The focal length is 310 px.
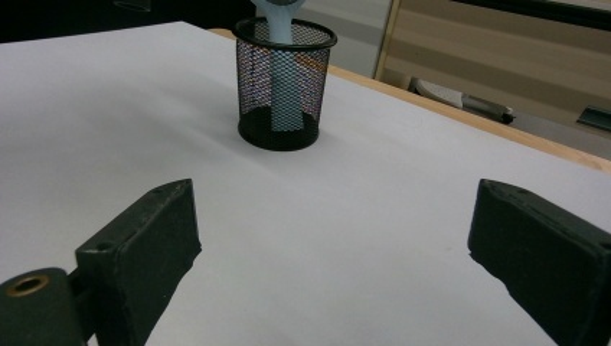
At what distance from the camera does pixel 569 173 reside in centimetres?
32.0

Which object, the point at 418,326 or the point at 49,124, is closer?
the point at 418,326

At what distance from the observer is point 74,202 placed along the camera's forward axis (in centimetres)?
21.6

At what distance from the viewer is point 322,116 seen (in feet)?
1.191

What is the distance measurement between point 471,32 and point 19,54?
136.3 centimetres

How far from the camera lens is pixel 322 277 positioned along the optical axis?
7.55 inches

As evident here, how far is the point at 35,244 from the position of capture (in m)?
0.187

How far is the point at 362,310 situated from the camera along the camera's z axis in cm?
17.7

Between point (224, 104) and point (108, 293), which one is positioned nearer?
point (108, 293)

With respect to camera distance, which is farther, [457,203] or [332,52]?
[332,52]

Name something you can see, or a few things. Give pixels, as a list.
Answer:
- mesh cup (252, 80)

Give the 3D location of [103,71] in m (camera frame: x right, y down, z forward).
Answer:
(-0.255, -0.128, 0.394)

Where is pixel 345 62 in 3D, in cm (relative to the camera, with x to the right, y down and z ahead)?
(20.0, -54.5, 155.2)

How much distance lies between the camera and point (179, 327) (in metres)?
0.158

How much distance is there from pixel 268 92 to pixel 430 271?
0.183 metres

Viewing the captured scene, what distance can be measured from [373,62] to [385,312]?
144.4 cm

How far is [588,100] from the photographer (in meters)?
1.105

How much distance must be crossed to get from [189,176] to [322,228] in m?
0.115
